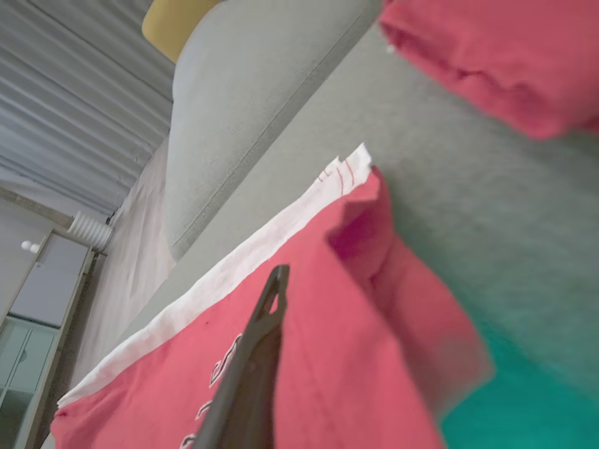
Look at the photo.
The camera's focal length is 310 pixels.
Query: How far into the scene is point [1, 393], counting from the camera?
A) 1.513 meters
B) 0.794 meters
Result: A
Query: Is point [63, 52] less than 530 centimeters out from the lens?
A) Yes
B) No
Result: A
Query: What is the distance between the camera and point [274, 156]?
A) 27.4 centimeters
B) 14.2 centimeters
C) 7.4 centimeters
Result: A
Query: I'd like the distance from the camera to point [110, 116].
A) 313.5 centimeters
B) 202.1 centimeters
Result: A
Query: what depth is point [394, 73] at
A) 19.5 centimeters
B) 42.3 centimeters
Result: A
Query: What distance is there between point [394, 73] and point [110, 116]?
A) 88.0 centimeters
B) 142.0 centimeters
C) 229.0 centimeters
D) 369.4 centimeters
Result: D
